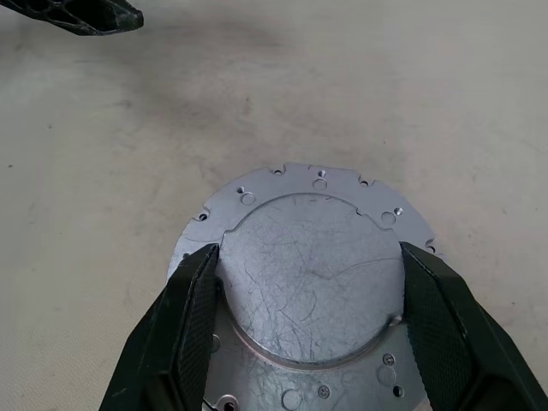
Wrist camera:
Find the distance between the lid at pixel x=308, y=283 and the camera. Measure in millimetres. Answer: 96 mm.
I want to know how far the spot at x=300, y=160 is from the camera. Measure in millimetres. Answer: 164 mm.
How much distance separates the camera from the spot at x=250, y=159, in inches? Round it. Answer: 7 in.
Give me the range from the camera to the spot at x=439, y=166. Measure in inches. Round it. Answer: 6 in.
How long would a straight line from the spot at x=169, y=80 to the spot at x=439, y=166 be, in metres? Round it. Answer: 0.16 m.
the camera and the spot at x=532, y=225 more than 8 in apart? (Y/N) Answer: N.
